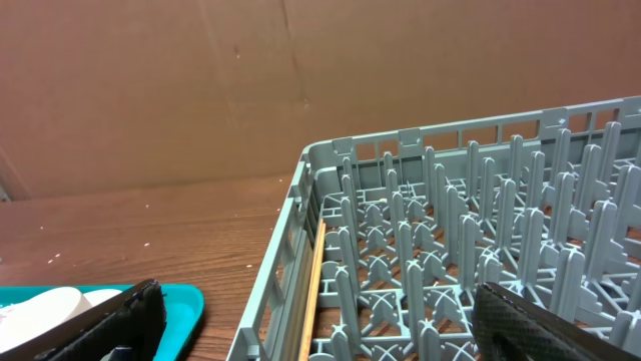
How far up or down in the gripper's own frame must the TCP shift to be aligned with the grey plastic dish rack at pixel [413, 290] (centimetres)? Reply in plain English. Shift 11.0 cm down.
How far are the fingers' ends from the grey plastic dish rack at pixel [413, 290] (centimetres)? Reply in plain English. It's 17.8 cm.
